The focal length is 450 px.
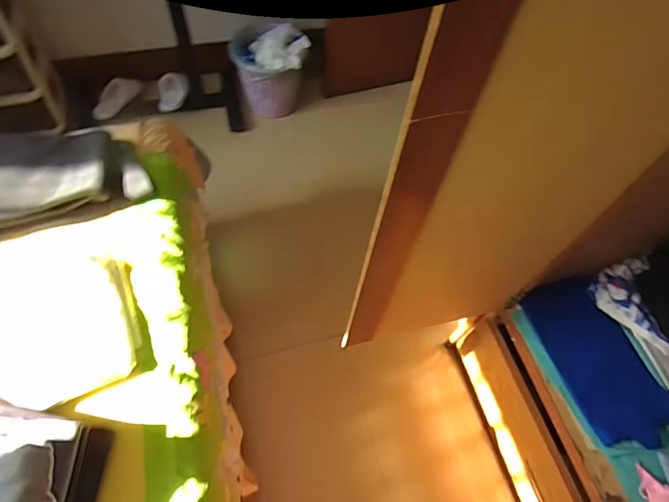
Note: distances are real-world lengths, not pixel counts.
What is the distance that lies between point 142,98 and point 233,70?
382mm

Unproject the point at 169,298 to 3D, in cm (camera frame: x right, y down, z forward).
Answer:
(-32.1, 9.2, 87.6)

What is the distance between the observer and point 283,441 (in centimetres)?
186.5

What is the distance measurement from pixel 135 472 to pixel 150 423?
76 millimetres

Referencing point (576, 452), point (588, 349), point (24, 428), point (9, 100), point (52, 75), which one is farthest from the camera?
point (52, 75)

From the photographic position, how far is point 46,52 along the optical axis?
1.689 meters

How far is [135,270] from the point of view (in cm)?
89.6

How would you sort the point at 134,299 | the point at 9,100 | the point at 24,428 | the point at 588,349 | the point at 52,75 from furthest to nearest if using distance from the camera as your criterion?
1. the point at 52,75
2. the point at 9,100
3. the point at 588,349
4. the point at 134,299
5. the point at 24,428

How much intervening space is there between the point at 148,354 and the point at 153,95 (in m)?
1.356

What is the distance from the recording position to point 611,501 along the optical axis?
908mm

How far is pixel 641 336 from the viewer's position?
105.9cm

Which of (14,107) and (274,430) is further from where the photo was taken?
(274,430)

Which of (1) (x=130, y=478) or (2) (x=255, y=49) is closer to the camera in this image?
(1) (x=130, y=478)

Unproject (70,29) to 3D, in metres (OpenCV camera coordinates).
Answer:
(-1.011, -0.849, 1.723)

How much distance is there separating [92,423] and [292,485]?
1264 mm

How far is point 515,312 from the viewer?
109.6cm

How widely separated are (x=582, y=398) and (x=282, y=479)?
1.232 m

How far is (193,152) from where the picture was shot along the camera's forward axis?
4.265 ft

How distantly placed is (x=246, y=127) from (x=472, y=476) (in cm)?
156.4

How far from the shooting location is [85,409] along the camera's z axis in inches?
29.79

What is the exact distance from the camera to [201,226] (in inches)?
48.58

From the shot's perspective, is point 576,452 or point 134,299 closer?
point 134,299

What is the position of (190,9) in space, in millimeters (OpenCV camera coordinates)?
(-525, -879, 1636)
